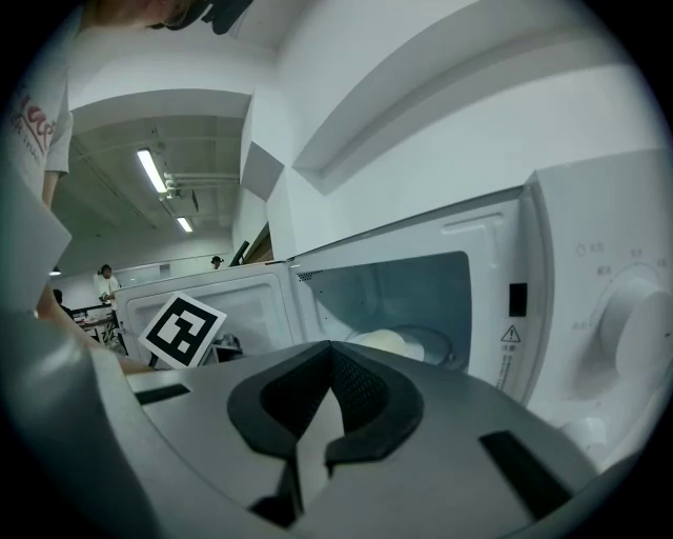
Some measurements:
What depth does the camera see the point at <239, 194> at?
2658 mm
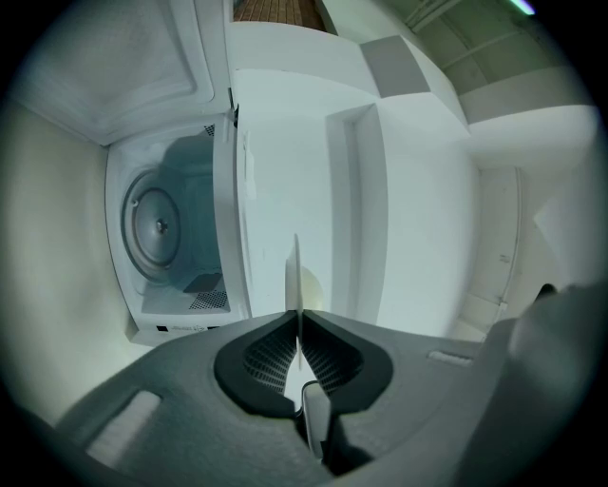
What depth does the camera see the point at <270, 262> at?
548 mm
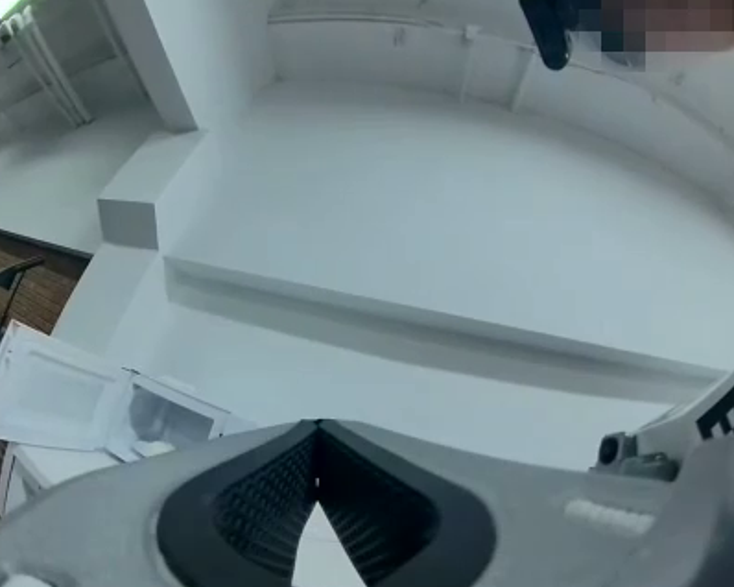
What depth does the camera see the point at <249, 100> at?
1492 mm
